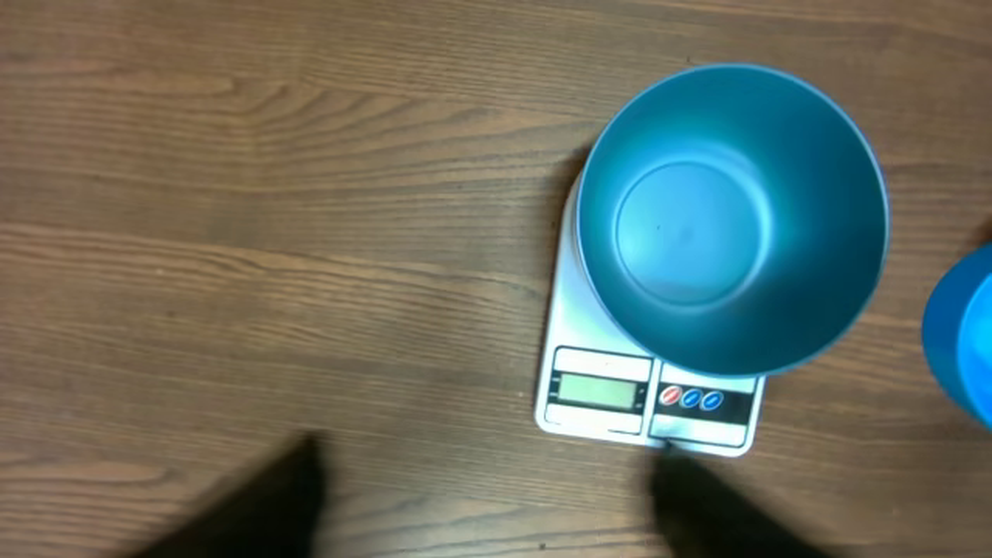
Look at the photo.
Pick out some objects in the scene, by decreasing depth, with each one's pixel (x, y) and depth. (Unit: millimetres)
1. white digital kitchen scale: [595, 383], 345 mm
2. blue plastic bowl: [733, 220], 328 mm

